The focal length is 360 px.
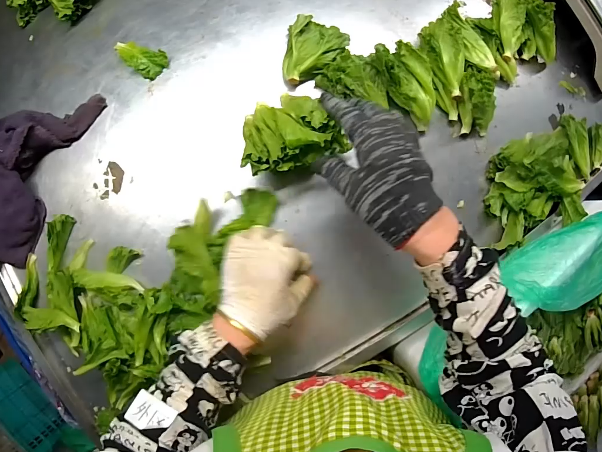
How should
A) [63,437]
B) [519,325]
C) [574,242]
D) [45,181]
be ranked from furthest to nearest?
[63,437] → [45,181] → [574,242] → [519,325]

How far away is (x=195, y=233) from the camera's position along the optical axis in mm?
432

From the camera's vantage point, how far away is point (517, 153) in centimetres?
47.4

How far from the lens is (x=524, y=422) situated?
23.0 cm

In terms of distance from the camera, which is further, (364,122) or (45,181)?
(45,181)

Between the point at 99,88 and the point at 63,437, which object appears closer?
the point at 99,88

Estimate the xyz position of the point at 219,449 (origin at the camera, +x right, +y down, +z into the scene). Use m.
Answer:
(-0.063, 0.175, 0.238)

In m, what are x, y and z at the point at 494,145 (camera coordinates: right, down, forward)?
(0.296, -0.126, 0.485)

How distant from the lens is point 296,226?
0.470 meters

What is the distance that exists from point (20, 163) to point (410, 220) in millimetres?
512

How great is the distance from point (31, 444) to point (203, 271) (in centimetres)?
118.5

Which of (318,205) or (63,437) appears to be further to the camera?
(63,437)

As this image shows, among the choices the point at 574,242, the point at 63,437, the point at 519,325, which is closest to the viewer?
the point at 519,325

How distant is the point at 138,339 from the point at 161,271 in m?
0.096

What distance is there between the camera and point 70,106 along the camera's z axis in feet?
1.434

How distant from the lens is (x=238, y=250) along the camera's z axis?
0.400 meters

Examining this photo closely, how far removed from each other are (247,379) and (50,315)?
0.299 m

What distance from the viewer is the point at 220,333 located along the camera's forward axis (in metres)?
0.361

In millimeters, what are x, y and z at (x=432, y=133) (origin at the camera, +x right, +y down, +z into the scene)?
(187, -133, 477)

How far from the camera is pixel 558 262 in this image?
15.70 inches

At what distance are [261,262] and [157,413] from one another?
0.656ft

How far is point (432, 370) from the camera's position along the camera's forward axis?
15.01 inches

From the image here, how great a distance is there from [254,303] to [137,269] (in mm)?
191
